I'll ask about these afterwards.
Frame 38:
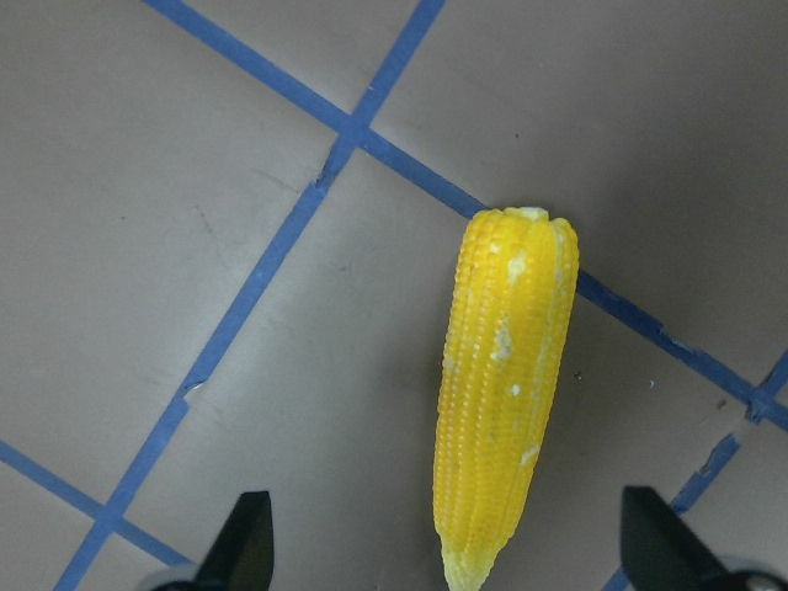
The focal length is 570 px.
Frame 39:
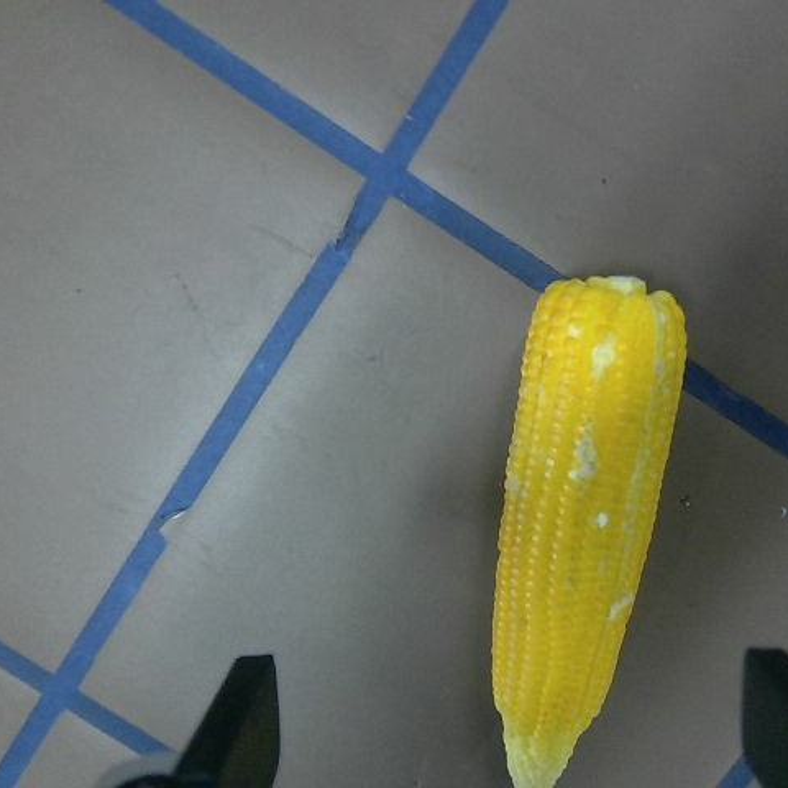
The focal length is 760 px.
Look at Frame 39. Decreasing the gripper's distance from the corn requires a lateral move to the right.
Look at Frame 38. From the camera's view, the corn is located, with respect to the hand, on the right.
